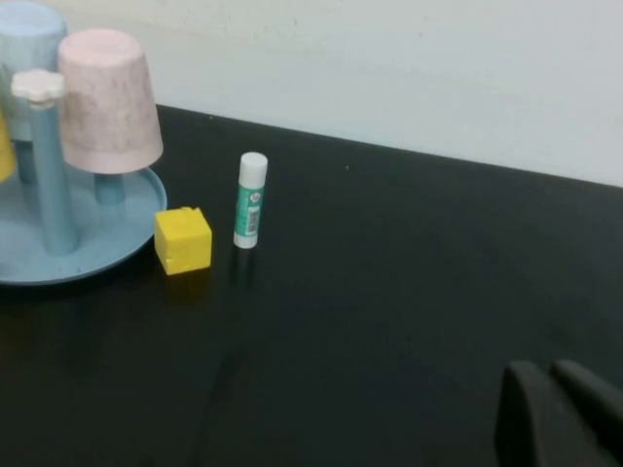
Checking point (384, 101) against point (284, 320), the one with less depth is point (284, 320).
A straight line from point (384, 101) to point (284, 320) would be 274 millimetres long.
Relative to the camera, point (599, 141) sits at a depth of 572 millimetres.
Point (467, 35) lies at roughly 523 millimetres from the camera.
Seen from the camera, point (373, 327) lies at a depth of 398 millimetres.
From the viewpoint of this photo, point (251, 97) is 578 millimetres away.
